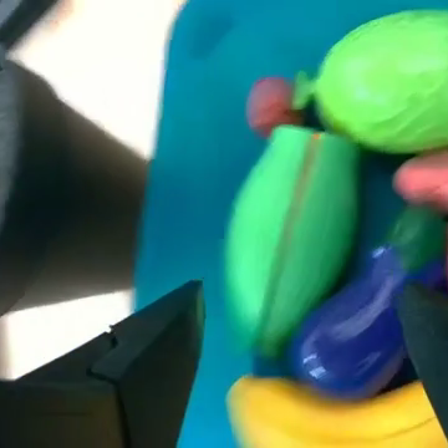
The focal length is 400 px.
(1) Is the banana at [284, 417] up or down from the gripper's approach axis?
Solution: down
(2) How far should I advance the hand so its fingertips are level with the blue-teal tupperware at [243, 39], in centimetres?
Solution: 11.5
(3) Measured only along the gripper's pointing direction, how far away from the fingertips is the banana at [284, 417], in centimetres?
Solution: 1.2
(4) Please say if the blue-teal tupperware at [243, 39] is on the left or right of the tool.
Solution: left
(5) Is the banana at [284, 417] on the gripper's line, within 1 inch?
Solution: Nope
